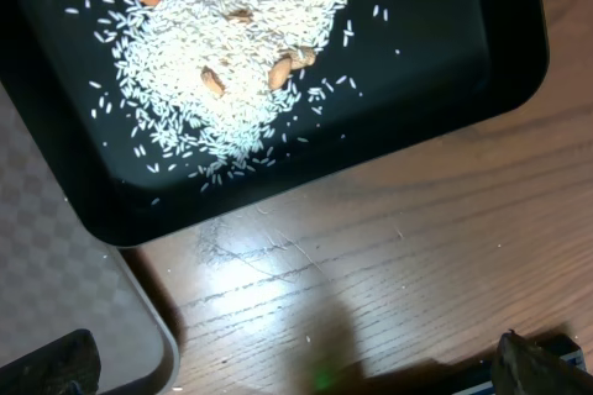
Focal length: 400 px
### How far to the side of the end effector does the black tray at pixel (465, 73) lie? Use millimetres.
107 millimeters to the right

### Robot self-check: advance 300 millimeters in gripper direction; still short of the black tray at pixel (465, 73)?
no

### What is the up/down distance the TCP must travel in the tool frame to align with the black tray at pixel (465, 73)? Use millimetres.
52 millimeters up

